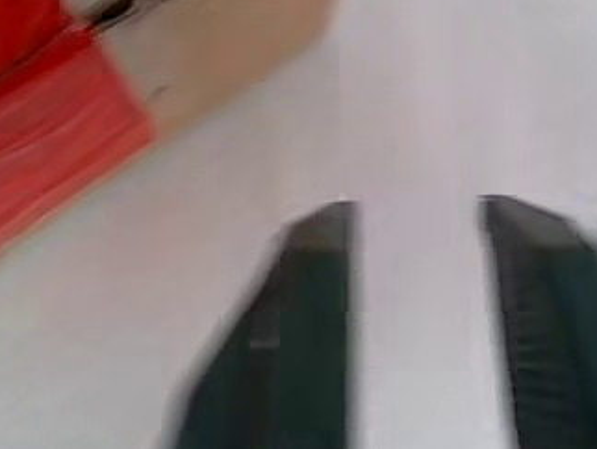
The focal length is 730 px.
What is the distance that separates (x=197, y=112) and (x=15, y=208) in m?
0.037

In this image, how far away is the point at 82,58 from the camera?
10.6 centimetres

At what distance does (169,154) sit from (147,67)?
3.0cm

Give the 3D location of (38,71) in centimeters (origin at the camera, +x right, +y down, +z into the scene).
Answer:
(-3.6, -2.1, 10.4)

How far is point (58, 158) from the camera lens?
130 mm

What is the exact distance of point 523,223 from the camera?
82 mm

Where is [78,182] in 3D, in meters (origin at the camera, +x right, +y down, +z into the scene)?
(-0.040, -0.008, 0.140)

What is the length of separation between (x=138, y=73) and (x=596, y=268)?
81mm

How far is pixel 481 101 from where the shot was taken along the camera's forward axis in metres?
0.162

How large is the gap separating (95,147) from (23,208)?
0.018 metres

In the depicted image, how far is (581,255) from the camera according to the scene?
7.3 cm

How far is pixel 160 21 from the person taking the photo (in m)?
0.110

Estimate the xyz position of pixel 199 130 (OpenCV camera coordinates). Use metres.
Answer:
(-0.020, -0.019, 0.152)

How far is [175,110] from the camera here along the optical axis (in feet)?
0.450

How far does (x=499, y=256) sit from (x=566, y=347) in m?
0.021

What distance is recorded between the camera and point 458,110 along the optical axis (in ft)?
0.525

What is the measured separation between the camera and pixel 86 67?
0.358ft
